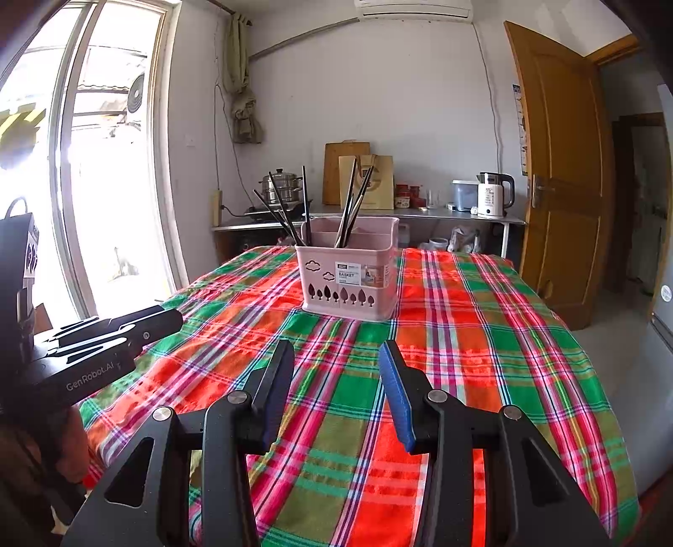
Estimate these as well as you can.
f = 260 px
The estimated depth of pixel (469, 218) from the camera is 45 in.
The distance between the lens and the plaid-covered table at (484, 337) is 12 in.
The camera is separated from the pink plastic utensil basket at (349, 280) by 15 in.
In this photo, of pixel (354, 336) and pixel (181, 258), the one closer to the camera is pixel (354, 336).
Measured from the camera, pixel (214, 283) is 22 in away.
Seen from the camera, pixel (249, 183) lies at a depth of 71 in.
Pixel (305, 234) has a depth from the camera of 16 in.
